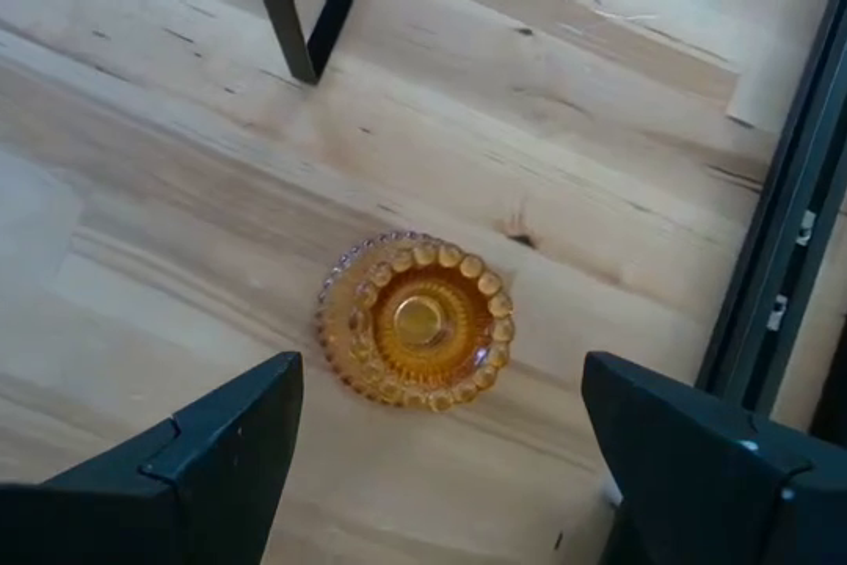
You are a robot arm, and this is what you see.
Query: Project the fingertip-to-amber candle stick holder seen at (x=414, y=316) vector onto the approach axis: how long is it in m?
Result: ~0.091 m
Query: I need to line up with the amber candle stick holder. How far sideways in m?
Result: Left by 0.007 m
